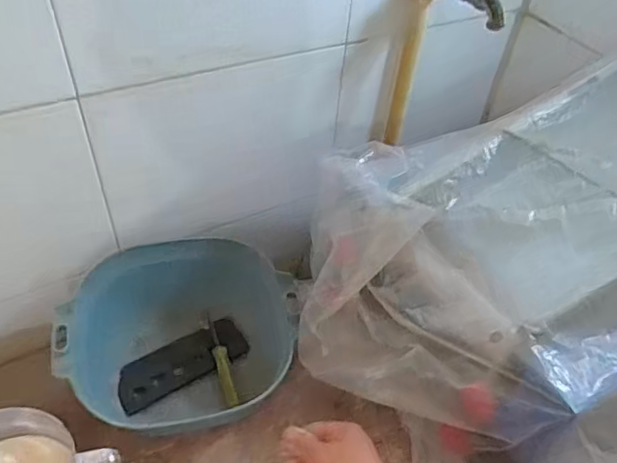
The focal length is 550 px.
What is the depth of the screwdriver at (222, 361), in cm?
69.8
